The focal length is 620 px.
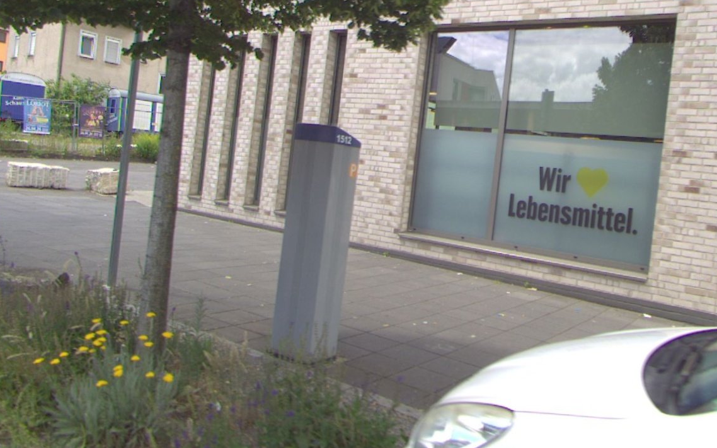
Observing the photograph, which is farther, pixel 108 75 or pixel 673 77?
pixel 108 75

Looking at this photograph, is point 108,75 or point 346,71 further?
point 108,75

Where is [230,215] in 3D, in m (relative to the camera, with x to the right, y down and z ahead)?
(-2.45, -0.18, 12.65)

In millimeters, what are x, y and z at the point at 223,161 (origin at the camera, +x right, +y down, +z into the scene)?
(-2665, -1228, 13016)

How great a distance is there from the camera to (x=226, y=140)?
13.0 meters

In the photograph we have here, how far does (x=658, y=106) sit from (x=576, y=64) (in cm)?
134

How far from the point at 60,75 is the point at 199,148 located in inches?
1211

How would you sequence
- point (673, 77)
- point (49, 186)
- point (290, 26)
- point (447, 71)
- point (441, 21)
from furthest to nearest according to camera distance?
point (49, 186), point (447, 71), point (673, 77), point (290, 26), point (441, 21)

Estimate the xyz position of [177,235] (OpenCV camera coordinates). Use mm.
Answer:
(-1013, 58, 3730)

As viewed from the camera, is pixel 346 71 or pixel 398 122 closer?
pixel 398 122

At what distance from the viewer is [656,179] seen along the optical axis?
757 cm

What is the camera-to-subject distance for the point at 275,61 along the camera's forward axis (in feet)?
40.7

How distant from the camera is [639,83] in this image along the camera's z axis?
26.2ft

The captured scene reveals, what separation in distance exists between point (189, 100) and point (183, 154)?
1.02 ft

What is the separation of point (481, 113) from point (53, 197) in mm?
9667

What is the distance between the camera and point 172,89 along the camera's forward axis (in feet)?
12.2

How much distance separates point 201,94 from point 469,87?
20.2ft

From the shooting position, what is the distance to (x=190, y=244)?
9.80m

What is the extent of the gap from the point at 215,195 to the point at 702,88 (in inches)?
365

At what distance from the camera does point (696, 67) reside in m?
7.05

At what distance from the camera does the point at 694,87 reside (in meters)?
7.06

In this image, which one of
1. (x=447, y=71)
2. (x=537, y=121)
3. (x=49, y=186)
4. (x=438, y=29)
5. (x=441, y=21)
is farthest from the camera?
(x=49, y=186)

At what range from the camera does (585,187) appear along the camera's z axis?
26.9 feet
